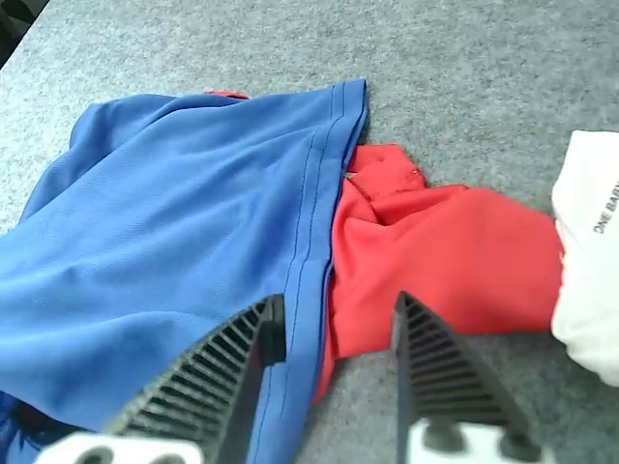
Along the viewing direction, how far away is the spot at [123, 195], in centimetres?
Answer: The camera is 23.3 cm from the spot at [123, 195].
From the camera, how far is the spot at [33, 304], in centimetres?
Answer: Estimated at 19.5 cm.
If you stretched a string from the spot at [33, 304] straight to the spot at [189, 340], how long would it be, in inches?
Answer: Roughly 2.9 in.
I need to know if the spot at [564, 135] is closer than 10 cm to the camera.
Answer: no
